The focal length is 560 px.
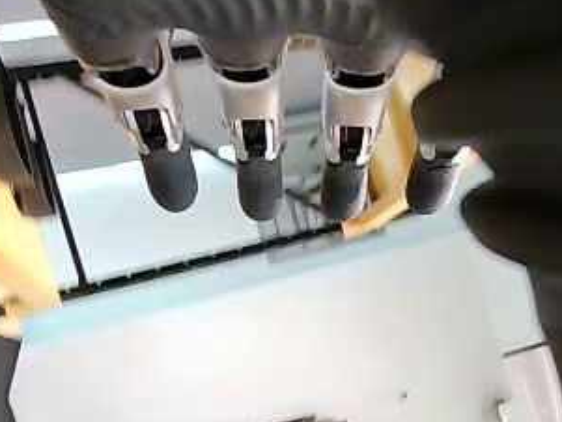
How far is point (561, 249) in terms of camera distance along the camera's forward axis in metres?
0.059

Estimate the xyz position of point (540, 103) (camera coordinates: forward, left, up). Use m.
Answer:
(0.057, -0.026, 0.011)

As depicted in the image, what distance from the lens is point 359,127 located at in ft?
0.566

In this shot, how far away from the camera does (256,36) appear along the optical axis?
0.101m

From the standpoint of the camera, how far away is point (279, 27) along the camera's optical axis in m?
0.098

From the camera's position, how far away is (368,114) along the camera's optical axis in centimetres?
16.7

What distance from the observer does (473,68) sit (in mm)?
66

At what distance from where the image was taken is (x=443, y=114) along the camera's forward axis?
0.237 ft

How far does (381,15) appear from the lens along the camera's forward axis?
8.4 cm

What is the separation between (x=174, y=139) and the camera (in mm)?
161
